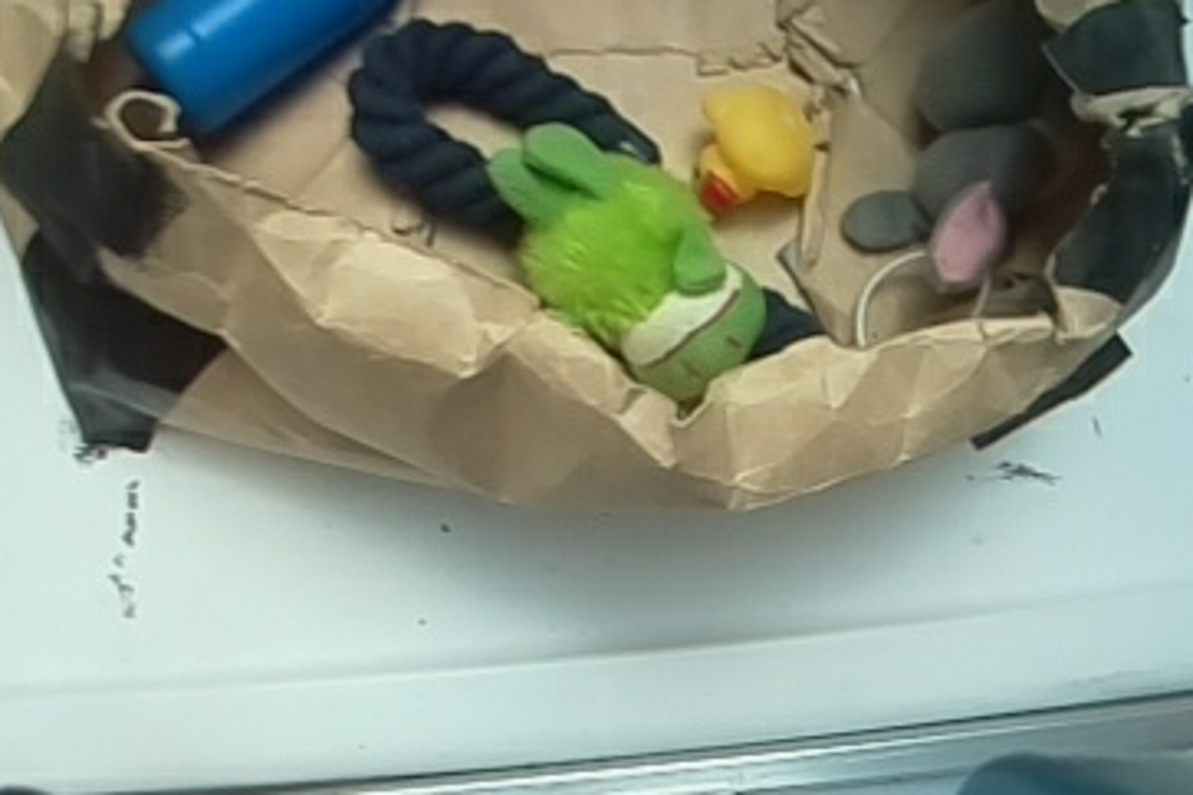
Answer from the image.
### Report the depth value at the yellow duck at 757,152. A rough figure will do.
279 millimetres

### How wide should I open the fingers to get around the yellow duck at 757,152? A rough figure will do.
28 millimetres

### Give me the range from the camera to the green animal at 619,251. A rough figure will do.
253 millimetres

